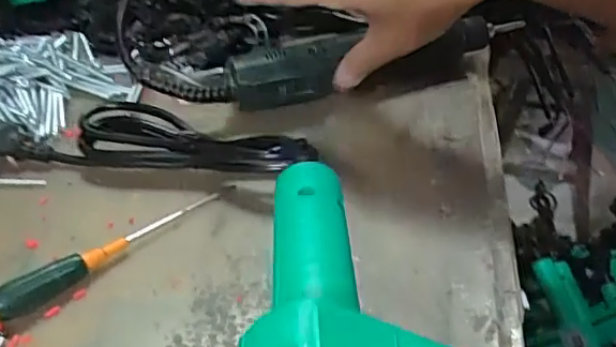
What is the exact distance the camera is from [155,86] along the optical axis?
0.44m

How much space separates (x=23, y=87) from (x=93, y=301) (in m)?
0.23

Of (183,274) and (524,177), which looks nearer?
(183,274)

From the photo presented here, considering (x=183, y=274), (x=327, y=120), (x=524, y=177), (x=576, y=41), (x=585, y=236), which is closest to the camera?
(x=183, y=274)

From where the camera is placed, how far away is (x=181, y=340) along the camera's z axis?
0.31 metres

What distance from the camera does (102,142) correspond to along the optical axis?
0.41 meters

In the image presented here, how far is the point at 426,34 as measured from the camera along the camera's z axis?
1.146 ft

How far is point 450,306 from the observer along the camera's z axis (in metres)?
0.32

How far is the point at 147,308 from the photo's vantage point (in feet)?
1.08

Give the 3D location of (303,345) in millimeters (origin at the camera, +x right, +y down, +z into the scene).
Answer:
(-1, 52, 192)

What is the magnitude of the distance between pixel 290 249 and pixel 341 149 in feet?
0.62

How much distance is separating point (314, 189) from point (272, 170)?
113 millimetres

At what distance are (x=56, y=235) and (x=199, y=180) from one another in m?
0.09

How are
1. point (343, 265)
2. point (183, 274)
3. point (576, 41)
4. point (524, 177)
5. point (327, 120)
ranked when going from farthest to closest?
point (524, 177)
point (576, 41)
point (327, 120)
point (183, 274)
point (343, 265)

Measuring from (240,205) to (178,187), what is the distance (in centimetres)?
4.6

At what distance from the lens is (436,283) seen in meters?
0.33

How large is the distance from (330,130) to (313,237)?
203 millimetres

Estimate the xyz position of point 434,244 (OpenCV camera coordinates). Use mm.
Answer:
(72, 40, 351)

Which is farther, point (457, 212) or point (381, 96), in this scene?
point (381, 96)

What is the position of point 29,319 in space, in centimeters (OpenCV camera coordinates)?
(-14.2, 7.4, 33.3)

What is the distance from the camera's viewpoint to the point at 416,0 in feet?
1.08

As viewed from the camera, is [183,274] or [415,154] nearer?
[183,274]

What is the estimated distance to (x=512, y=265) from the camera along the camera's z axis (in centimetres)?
34.0
